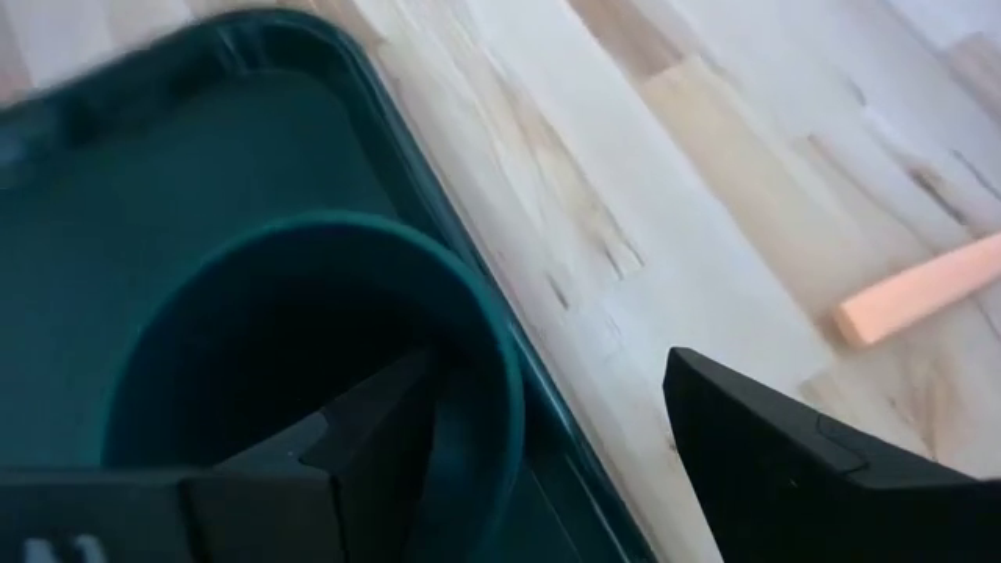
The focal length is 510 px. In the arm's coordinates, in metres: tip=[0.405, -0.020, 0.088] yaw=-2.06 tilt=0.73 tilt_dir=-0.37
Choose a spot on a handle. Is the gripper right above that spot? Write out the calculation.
Handle: at (912, 294)
Spot straight below the gripper: (561, 417)
Error right in the image ≈ 0.137 m
Error up in the image ≈ 0.046 m
Image right, in the arm's axes = (cos(yaw), sin(yaw)) = (cos(-2.06), sin(-2.06)) = (-0.470, -0.883)
Image up, in the arm's axes = (-sin(yaw), cos(yaw)) = (0.883, -0.470)
Move = error right · image right + error up · image up = 0.137 · (-0.470, -0.883) + 0.046 · (0.883, -0.470) = (-0.024, -0.143) m
Goal = tip + move = (0.405, -0.020) + (-0.024, -0.143) = (0.381, -0.163) m
Length of the move = √((-0.024)² + (-0.143)²) = 0.145 m
Lined up (within 0.02 m)? 0.145 ≥ 0.02, so no
